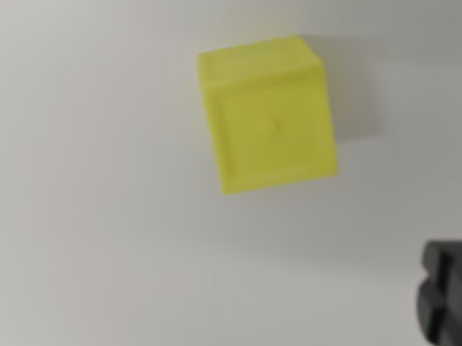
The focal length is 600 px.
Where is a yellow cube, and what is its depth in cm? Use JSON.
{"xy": [264, 89], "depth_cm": 26.4}
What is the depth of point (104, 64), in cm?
31.2
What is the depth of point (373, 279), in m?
0.35
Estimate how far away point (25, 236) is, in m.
0.34
